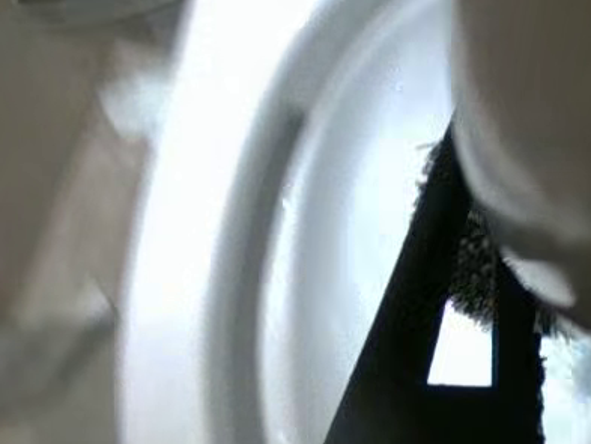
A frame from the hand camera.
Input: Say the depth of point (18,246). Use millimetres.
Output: Estimated at 996mm.
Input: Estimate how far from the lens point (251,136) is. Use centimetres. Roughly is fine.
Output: I'd estimate 47cm.
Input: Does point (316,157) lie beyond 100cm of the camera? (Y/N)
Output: N.
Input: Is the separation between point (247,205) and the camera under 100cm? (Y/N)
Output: Y.
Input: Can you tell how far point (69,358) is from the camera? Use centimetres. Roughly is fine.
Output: The camera is 93cm from point (69,358).
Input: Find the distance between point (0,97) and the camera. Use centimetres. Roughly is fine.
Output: 89cm or so.
